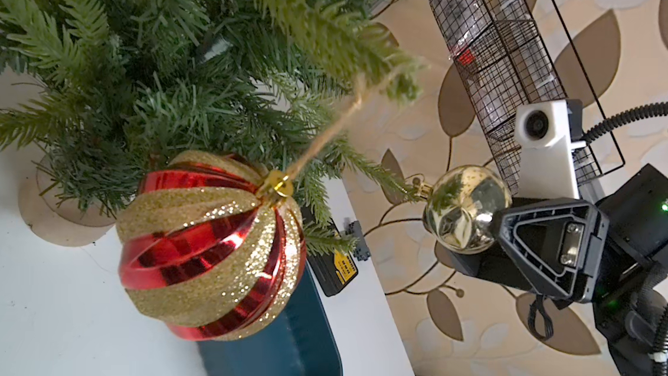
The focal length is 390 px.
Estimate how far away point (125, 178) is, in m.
0.228
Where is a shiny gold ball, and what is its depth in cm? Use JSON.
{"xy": [468, 196], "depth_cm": 26.9}
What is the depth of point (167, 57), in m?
0.211
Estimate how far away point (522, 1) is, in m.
0.654
